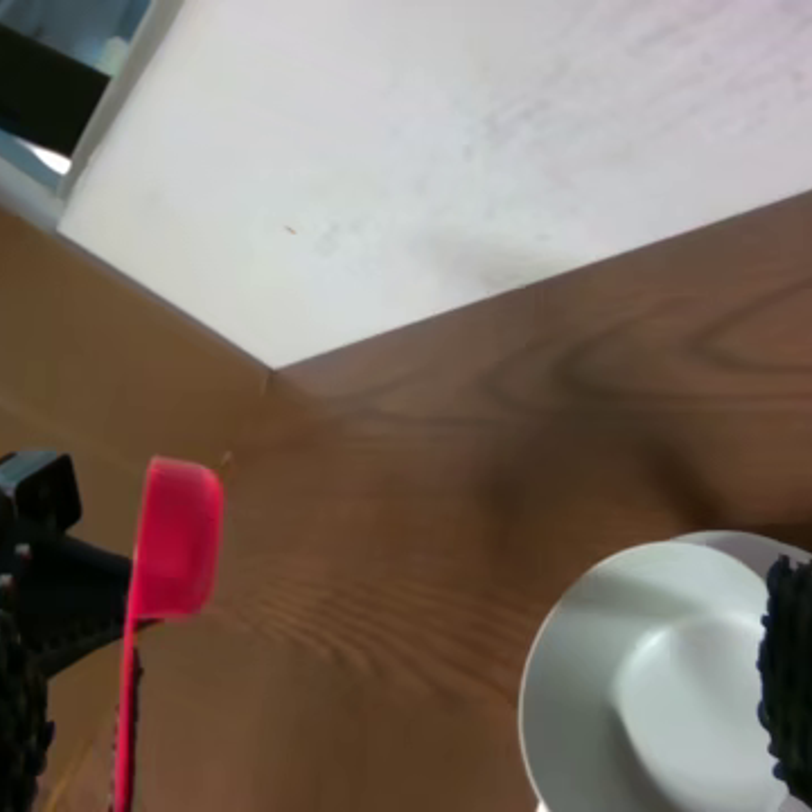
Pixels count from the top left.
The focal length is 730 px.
How far past the fingertips, in the pointing direction, is the bowl at 677,700, in inches? Reply in plain English.
=> Roughly 6.1 inches.
In the wrist camera, up or down from the end effector centerline, how far is the bowl at 677,700, in inches? Reply in plain English.
=> Jog 6.6 inches down.
Under 20 inches from my fingertips to the red scoop at 177,542? Answer yes or no.
=> yes
Estimate how far the bowl at 677,700 sits to the left or right of the gripper tips. Answer in inches. Reply in plain English.
=> Roughly 4.9 inches right.
